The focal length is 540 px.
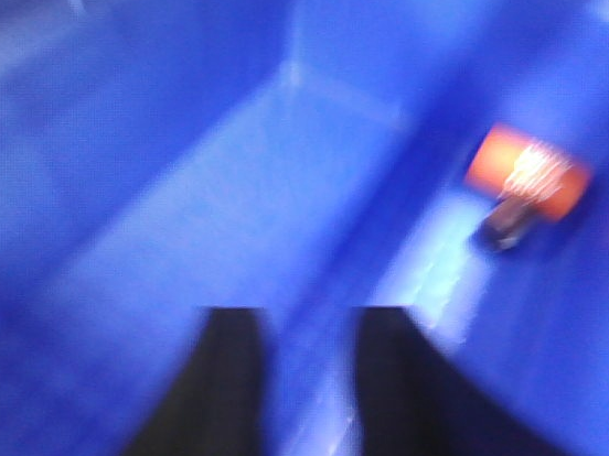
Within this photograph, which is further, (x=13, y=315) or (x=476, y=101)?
(x=476, y=101)

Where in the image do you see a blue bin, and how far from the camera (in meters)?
(230, 203), 0.406 meters

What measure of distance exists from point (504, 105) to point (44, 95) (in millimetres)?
333

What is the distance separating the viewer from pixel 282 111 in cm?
47.4

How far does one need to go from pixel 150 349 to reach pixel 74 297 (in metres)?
0.06

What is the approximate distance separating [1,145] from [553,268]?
1.108ft

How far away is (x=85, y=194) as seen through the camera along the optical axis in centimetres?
33.6

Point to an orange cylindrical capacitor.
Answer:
(530, 180)

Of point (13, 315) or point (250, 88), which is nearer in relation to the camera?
point (13, 315)

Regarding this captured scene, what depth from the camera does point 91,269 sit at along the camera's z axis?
35.7 cm

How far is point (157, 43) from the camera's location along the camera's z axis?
1.065 feet

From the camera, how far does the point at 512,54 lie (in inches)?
16.10

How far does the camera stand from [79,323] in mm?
336

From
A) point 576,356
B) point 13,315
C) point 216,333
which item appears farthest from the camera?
point 13,315

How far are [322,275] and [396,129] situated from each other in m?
0.17

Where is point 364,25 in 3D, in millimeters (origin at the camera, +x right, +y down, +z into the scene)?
(49, -164, 442)

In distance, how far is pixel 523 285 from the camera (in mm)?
379

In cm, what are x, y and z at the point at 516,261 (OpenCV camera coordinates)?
(15.2, 2.4, 40.0)

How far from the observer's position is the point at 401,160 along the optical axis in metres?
0.46
